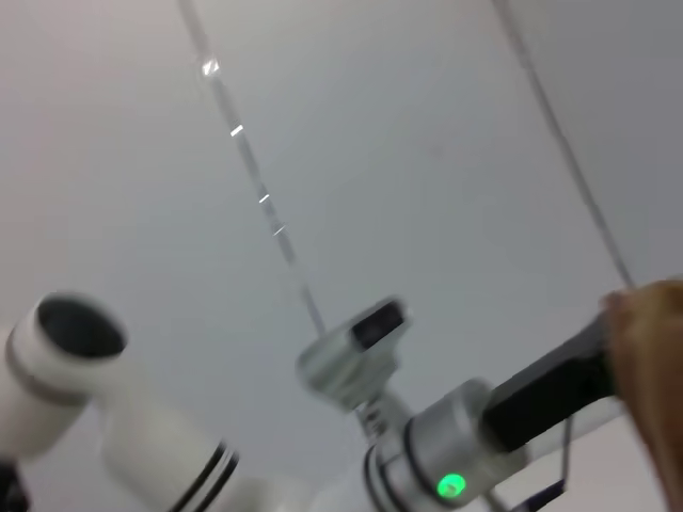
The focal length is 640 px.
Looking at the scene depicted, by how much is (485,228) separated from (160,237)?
430mm

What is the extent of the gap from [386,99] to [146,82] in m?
0.319

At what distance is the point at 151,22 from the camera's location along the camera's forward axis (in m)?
0.861

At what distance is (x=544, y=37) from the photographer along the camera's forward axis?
0.841 meters

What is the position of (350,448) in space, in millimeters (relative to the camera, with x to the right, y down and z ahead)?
(2, 243, 823)

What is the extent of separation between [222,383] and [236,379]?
0.018m

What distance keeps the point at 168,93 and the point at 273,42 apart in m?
0.157

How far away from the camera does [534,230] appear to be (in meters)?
0.886

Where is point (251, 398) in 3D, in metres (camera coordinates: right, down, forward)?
(-0.123, 0.179, 0.820)

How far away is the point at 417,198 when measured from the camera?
2.866 ft

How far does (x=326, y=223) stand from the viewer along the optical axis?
2.810 feet

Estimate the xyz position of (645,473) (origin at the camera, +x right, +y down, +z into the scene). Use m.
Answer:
(0.301, 0.219, 0.663)

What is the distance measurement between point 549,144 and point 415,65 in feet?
0.705

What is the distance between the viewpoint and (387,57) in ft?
2.927

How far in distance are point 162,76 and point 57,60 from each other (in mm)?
134

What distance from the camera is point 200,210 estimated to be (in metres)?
0.843

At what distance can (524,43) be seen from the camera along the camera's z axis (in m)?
0.885

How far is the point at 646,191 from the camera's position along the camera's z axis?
0.778m
